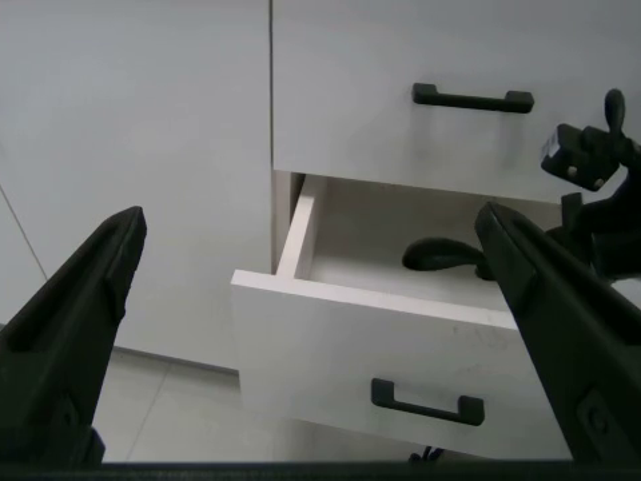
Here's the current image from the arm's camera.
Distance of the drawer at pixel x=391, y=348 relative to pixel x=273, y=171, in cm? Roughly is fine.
roughly 23 centimeters

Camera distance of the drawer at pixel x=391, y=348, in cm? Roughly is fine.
roughly 39 centimeters

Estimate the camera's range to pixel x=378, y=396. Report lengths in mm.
roughly 415 millimeters

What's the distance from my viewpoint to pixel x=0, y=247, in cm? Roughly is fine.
roughly 63 centimeters

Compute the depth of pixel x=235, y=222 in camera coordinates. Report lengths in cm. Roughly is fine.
roughly 54 centimeters

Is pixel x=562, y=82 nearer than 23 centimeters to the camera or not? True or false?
false

